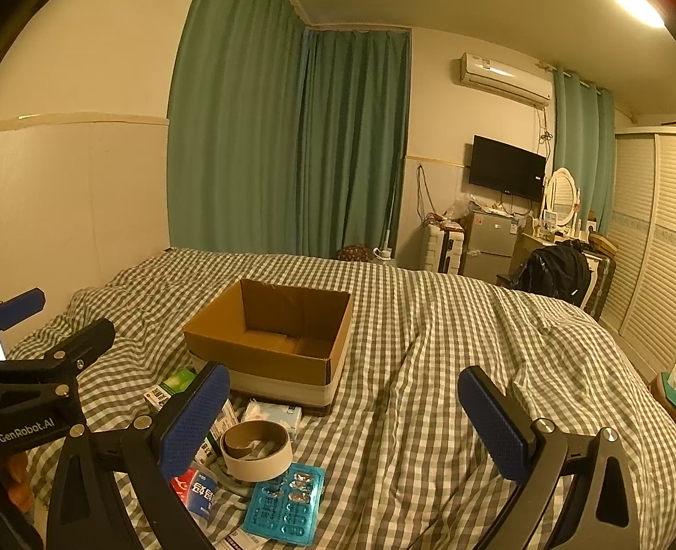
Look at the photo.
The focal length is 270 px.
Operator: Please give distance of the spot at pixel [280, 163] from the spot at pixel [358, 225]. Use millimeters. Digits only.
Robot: 925
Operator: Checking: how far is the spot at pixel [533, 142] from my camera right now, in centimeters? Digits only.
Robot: 177.7
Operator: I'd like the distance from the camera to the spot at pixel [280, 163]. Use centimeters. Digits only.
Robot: 193.6
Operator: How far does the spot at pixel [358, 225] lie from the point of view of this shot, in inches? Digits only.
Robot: 98.2
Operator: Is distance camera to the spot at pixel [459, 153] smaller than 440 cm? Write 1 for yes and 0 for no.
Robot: 1
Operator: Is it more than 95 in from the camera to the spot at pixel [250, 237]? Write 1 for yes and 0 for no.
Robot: 0
